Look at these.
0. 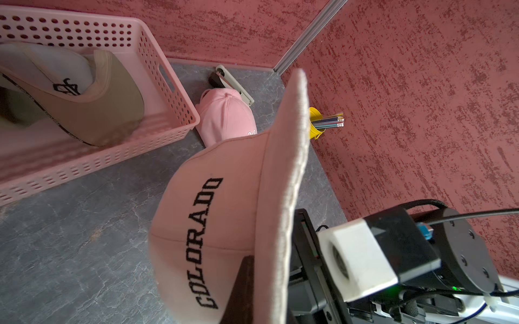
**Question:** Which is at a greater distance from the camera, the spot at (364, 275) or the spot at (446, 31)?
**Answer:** The spot at (446, 31), I'd say.

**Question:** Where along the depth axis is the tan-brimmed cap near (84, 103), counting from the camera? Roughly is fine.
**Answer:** Looks like 324mm.

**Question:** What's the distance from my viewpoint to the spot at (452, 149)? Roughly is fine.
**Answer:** Around 521mm.

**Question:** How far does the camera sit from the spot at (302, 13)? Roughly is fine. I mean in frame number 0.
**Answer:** Depth: 619mm.

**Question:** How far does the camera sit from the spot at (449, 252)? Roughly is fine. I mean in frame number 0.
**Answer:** That's 139mm.

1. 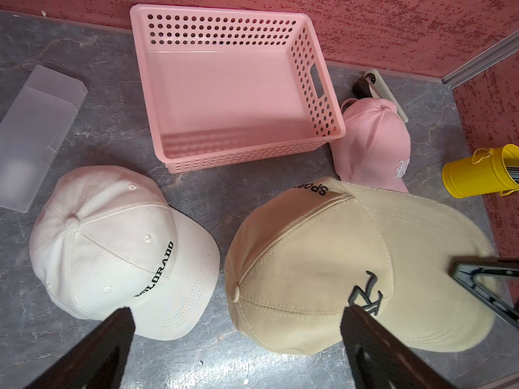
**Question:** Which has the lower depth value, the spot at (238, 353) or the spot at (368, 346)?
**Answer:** Pretty sure it's the spot at (368, 346).

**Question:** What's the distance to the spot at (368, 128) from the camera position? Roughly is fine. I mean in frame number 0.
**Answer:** That's 657mm.

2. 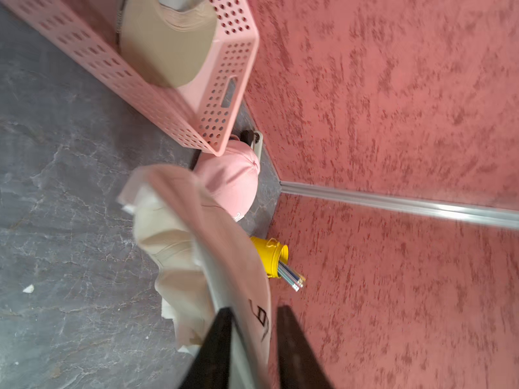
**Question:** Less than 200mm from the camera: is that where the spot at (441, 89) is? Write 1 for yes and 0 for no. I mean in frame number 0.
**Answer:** 0

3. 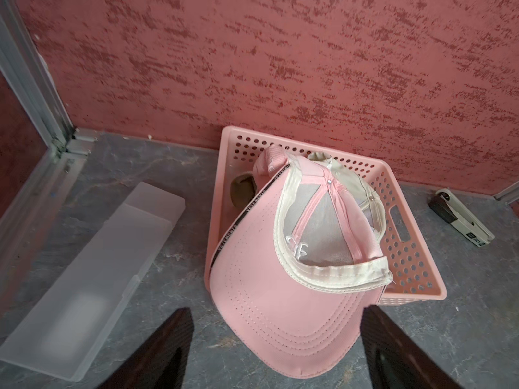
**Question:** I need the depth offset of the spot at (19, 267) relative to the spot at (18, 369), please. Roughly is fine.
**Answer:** It's 56mm farther away.

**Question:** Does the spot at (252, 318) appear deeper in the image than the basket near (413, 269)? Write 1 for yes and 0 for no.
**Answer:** 0

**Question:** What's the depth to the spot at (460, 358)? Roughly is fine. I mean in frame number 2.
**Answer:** About 567mm from the camera.

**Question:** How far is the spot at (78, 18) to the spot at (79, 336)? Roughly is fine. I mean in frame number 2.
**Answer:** They're about 347mm apart.

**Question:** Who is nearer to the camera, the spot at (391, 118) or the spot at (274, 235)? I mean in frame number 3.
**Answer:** Should be the spot at (274, 235).

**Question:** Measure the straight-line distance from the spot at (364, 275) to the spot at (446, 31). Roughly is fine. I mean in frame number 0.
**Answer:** approx 700mm

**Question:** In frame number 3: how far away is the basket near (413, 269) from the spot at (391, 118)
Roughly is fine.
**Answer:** Approximately 278mm.

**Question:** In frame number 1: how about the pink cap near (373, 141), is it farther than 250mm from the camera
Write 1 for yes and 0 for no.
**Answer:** 1

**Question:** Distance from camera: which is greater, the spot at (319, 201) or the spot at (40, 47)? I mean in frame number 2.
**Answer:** My answer is the spot at (319, 201).

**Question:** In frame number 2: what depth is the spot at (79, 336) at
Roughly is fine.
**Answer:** I'd estimate 289mm.

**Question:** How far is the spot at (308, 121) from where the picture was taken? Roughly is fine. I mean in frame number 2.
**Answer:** 594mm from the camera.

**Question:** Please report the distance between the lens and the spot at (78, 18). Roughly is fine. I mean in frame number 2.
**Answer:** I'd estimate 179mm.

